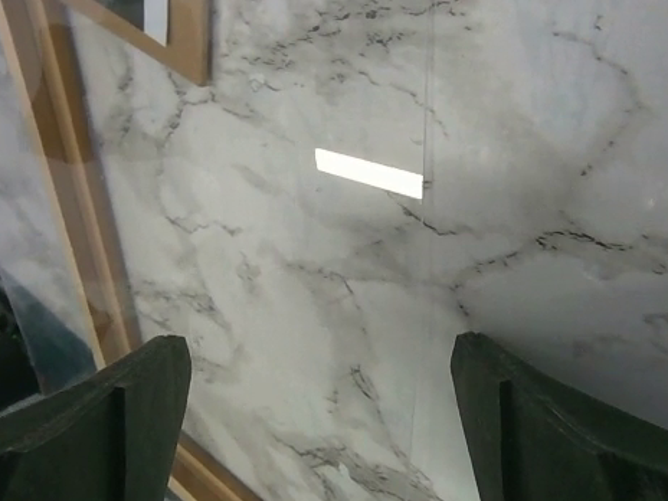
Seen from the camera, point [59, 380] lies at a depth of 49.9 cm.
As for point [271, 167] and point [64, 435], the farther away is point [271, 167].
Point [369, 415] has a depth from the camera of 19.4 cm.
The distance separating point [369, 415] and point [271, 167] is roughly 9.1 cm.
Measured from the camera, point [291, 261] is 19.5 cm away.
The real-world distance between point [69, 484] and point [59, 380] is approximately 47.0 cm.
Of point [69, 484] and point [475, 261], the camera is closer to point [69, 484].
